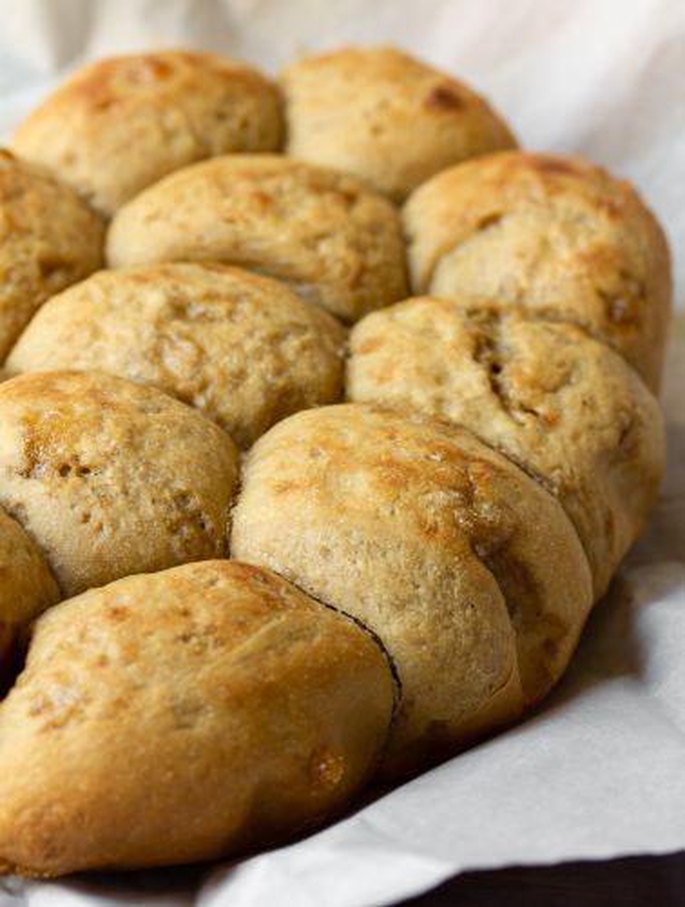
physical length of the bread roll located at (421, 561): 7 centimetres
the bread roll located at (421, 561) z-depth: 40 centimetres
